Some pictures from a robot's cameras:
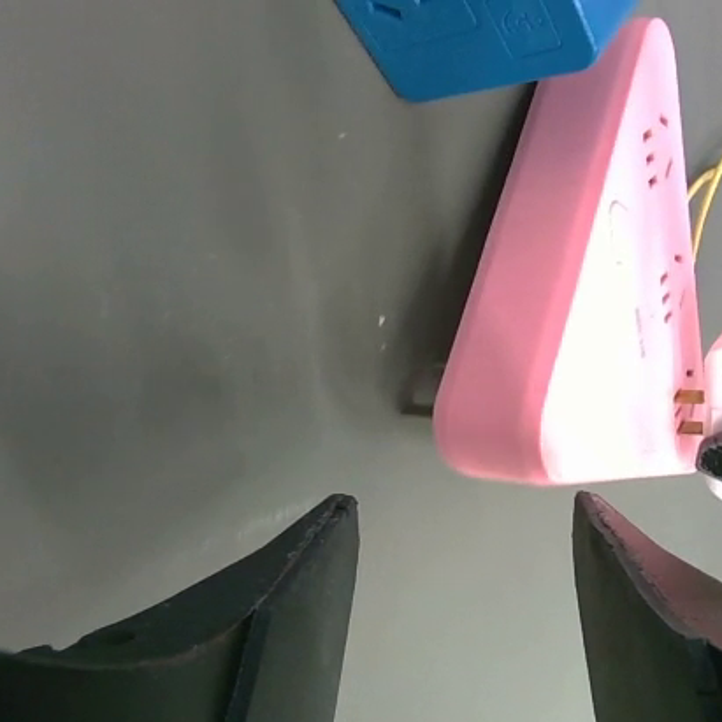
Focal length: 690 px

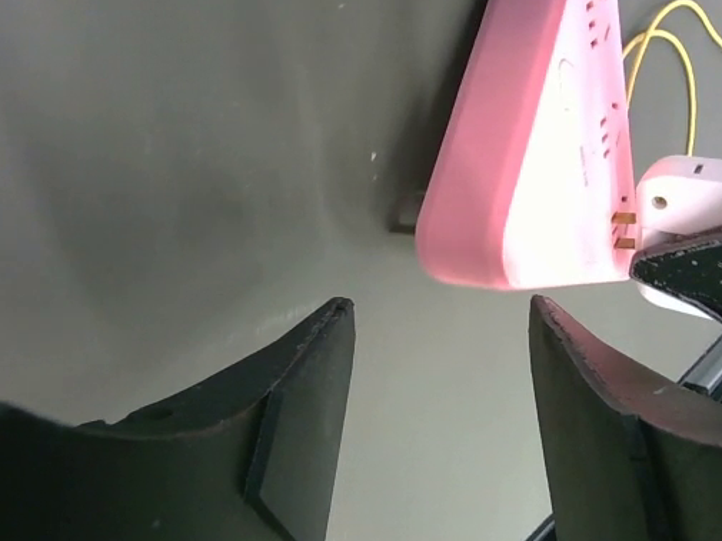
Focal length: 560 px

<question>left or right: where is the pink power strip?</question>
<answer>right</answer>
